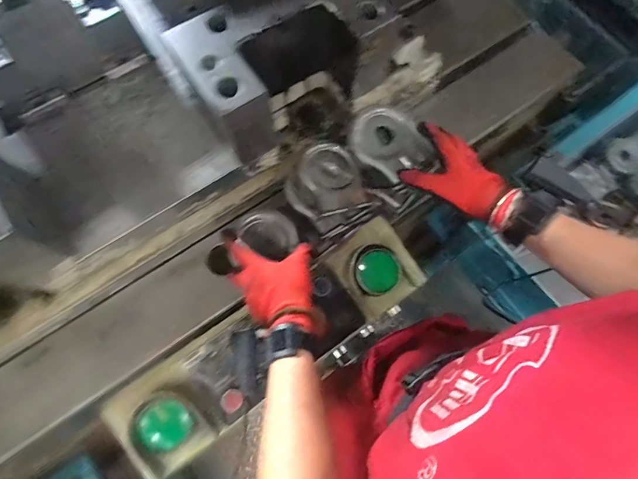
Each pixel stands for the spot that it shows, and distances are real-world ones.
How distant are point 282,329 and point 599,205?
1013mm

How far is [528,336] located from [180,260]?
46.3 centimetres

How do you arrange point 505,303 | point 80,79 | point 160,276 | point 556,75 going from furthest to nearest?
point 505,303 > point 556,75 > point 160,276 > point 80,79

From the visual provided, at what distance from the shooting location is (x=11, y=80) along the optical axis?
18.03 inches

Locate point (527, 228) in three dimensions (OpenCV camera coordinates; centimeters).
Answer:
(23.3, -1.3, 40.2)

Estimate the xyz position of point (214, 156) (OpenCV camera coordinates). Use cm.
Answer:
(-13.4, -10.7, 47.7)

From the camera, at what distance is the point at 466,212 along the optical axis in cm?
44.5

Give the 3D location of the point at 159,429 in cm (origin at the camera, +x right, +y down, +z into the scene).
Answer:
(-23.0, 27.6, 53.8)

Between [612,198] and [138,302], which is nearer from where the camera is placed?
[138,302]

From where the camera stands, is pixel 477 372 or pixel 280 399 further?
pixel 280 399

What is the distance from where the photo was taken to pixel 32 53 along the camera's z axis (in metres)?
0.441

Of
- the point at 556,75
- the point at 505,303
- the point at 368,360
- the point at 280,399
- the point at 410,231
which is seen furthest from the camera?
the point at 410,231

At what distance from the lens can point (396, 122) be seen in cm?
53.3

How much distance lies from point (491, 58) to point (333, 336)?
591 millimetres

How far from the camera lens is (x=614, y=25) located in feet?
3.779

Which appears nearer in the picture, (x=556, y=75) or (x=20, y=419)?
(x=20, y=419)

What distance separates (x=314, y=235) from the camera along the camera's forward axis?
1.868 feet

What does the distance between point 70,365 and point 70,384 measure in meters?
0.027

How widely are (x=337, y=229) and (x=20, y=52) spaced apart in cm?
43.7

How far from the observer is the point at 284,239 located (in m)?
0.498

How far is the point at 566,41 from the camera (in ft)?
4.558

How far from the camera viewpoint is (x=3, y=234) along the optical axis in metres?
0.343

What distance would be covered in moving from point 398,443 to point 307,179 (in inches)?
14.26
